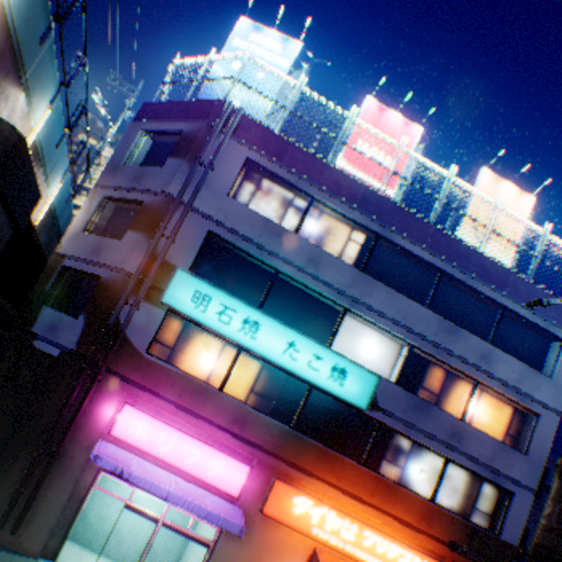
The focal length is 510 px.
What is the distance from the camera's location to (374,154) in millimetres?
22232

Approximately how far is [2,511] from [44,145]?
10.8m

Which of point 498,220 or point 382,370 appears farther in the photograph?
point 498,220

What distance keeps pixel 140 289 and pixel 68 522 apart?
7.37 meters

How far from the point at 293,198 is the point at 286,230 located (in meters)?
1.64

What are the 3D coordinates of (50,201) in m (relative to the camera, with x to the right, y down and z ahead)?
(-8.47, -2.92, 17.96)

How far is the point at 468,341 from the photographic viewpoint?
19.7 metres

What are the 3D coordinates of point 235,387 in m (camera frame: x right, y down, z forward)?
(-1.59, 3.61, 16.99)

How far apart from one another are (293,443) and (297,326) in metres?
4.03

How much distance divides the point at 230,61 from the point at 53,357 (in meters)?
12.4

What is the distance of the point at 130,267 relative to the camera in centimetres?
1596

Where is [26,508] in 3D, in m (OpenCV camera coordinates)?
(-7.17, 6.44, 13.07)

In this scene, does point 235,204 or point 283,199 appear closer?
point 235,204

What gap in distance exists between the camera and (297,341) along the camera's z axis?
17338 mm

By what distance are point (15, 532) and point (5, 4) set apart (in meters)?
12.9

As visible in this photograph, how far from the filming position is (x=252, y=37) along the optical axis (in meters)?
21.2

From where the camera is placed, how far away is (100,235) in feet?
59.5

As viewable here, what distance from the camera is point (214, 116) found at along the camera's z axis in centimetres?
1816

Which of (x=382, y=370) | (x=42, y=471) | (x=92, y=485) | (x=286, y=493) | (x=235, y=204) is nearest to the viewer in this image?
(x=42, y=471)

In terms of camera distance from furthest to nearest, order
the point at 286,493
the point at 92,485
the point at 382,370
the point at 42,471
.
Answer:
the point at 382,370 → the point at 286,493 → the point at 92,485 → the point at 42,471

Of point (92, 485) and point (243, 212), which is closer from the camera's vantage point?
point (92, 485)

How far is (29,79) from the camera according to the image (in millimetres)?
11623

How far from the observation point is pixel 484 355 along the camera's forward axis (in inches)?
780
